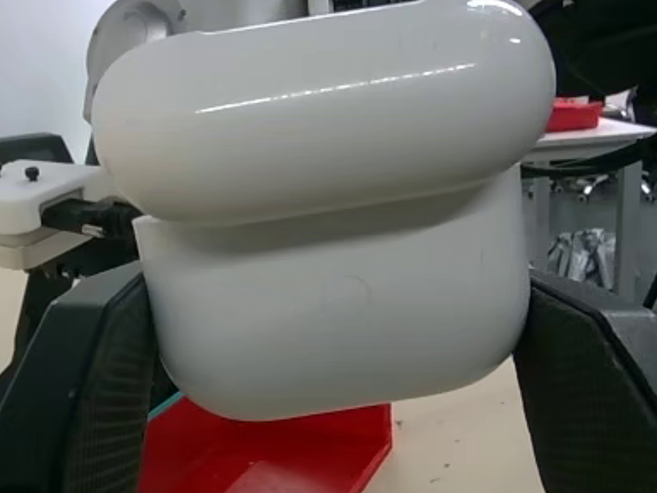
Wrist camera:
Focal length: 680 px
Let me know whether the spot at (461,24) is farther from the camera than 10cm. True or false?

False.

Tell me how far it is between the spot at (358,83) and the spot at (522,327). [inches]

The distance is about 1.6in.

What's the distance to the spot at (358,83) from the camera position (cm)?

Approximately 7.4cm.

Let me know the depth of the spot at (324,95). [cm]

It's 7.4cm away.

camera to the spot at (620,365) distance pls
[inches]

Maybe 2.8in.

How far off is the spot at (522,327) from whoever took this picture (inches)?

Looks like 3.6in.

